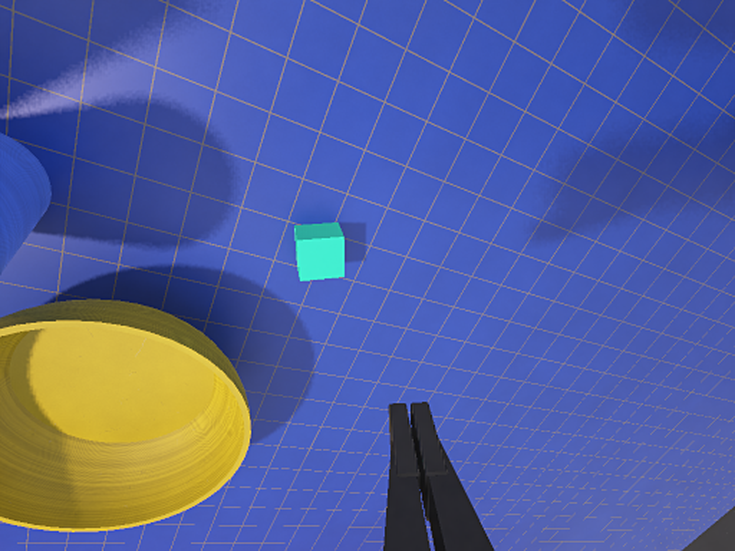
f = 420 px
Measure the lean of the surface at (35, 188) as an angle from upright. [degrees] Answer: 6
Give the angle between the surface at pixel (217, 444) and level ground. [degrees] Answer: 65
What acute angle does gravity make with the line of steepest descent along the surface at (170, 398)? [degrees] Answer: 90
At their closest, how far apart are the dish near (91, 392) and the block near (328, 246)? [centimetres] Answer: 5.5
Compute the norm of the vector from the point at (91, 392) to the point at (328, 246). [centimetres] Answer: 16.5
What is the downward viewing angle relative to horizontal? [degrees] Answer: 57
